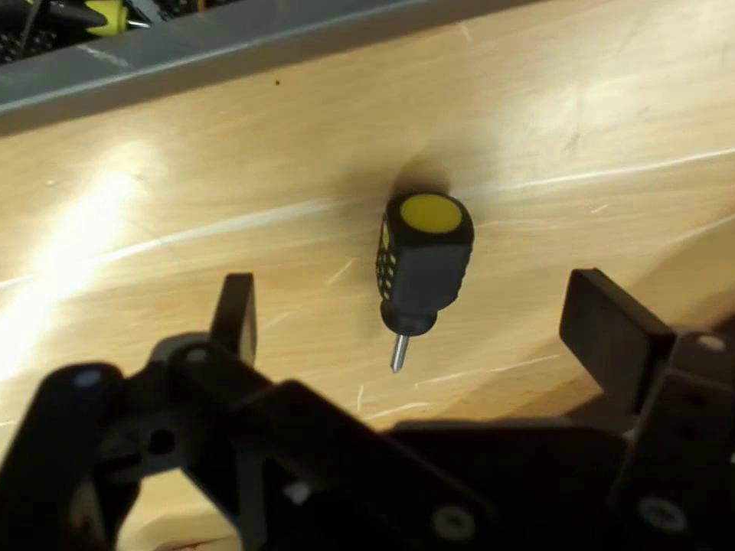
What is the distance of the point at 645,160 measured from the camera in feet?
0.78

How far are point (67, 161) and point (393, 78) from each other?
121 mm

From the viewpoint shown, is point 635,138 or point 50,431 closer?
point 50,431

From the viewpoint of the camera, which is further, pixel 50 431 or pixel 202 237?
pixel 202 237

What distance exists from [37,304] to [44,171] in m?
0.07

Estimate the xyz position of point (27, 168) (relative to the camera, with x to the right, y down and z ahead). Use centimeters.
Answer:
(-12.4, -3.9, 19.7)

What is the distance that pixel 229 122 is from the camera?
0.20 meters

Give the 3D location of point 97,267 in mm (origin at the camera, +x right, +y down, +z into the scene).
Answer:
(-115, -3, 232)

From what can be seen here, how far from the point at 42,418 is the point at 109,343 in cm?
18.9

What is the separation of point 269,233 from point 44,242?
91mm

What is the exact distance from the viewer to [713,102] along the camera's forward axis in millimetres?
222

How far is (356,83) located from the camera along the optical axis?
196mm

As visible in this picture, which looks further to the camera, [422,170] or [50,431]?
[422,170]

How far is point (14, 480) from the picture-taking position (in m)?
0.08

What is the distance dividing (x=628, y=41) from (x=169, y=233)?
0.604ft

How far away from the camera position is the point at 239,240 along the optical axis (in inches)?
9.21

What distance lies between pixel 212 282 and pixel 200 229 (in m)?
0.03

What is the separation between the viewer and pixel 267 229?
0.23 meters

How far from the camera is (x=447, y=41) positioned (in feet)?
0.63

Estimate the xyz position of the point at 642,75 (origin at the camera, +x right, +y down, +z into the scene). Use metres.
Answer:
(0.099, -0.072, 0.210)

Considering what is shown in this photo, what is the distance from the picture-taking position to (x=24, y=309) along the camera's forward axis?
0.795ft
